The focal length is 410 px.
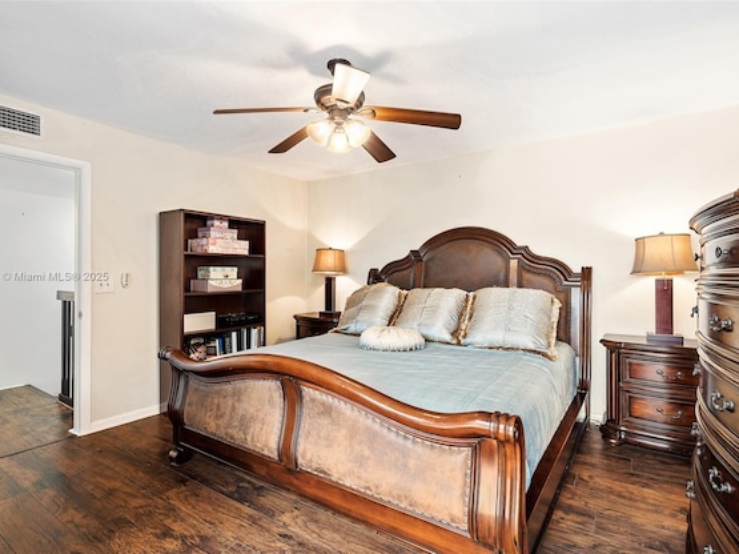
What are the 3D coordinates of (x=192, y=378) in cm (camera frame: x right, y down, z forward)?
(-111, 64, 254)

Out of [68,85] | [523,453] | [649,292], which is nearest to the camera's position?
[523,453]

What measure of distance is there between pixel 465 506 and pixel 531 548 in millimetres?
379

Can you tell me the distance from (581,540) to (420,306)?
1815 mm

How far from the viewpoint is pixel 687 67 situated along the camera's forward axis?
235 centimetres

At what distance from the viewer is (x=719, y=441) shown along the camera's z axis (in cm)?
120

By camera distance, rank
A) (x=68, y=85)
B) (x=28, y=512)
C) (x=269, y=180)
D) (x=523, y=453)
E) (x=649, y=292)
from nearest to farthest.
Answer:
(x=523, y=453) < (x=28, y=512) < (x=68, y=85) < (x=649, y=292) < (x=269, y=180)

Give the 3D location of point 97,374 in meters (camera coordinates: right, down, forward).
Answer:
(-2.15, 0.78, 3.20)

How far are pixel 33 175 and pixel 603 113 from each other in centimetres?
493

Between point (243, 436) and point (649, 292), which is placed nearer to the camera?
point (243, 436)

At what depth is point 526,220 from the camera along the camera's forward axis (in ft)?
11.9

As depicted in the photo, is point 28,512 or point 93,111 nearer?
point 28,512

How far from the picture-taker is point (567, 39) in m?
2.06

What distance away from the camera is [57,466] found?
2581mm

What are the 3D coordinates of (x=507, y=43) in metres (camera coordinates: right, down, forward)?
(0.70, -1.19, 2.09)

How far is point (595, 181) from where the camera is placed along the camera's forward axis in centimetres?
334

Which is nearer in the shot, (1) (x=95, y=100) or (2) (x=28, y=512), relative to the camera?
(2) (x=28, y=512)

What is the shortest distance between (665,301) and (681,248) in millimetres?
391

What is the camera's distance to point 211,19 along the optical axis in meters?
1.89

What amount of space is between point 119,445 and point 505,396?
271cm

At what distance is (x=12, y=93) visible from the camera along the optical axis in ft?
8.81

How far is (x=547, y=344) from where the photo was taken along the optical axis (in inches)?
111

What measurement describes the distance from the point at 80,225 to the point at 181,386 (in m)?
1.62
